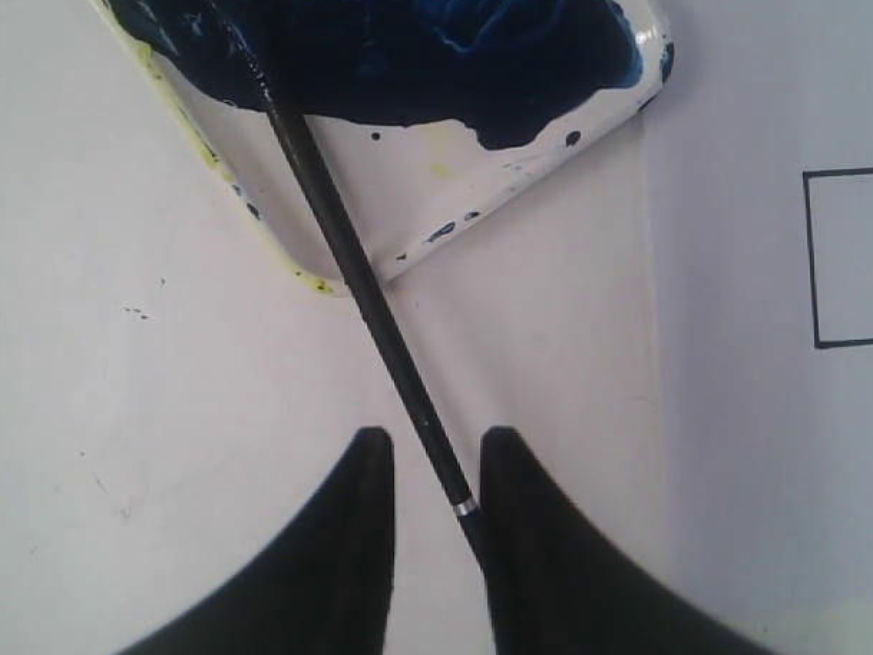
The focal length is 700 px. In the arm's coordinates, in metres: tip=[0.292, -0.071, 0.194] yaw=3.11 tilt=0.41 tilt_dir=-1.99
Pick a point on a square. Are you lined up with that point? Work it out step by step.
Square: at (846, 199)
Going straight down, the gripper lands at: (364, 373)
Offset right in the image ≈ 0.219 m
Offset up in the image ≈ 0.078 m
Image right, in the arm's axes = (cos(yaw), sin(yaw)) = (cos(3.11), sin(3.11)) = (-1.000, 0.032)
Image up, in the arm's axes = (-sin(yaw), cos(yaw)) = (-0.032, -1.000)
Move = offset right × image right + offset up × image up = 0.219 × (-1.000, 0.032) + 0.078 × (-0.032, -1.000) = (-0.221, -0.071) m
New position = tip + move = (0.292, -0.071) + (-0.221, -0.071) = (0.071, -0.142) m
Length of the move = √((-0.221)² + (-0.071)²) = 0.232 m
Lined up (within 0.02 m)? 0.232 ≥ 0.02, so no
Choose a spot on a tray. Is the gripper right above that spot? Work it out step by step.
Tray: at (419, 179)
Going straight down, the gripper lands at: (364, 373)
Offset right in the image ≈ 0.022 m
Offset up in the image ≈ 0.082 m
Image right, in the arm's axes = (cos(yaw), sin(yaw)) = (cos(3.11), sin(3.11)) = (-1.000, 0.032)
Image up, in the arm's axes = (-sin(yaw), cos(yaw)) = (-0.032, -1.000)
Move = offset right × image right + offset up × image up = 0.022 × (-1.000, 0.032) + 0.082 × (-0.032, -1.000) = (-0.025, -0.081) m
New position = tip + move = (0.292, -0.071) + (-0.025, -0.081) = (0.267, -0.152) m
Length of the move = √((-0.025)² + (-0.081)²) = 0.085 m
Lined up (within 0.02 m)? 0.085 ≥ 0.02, so no
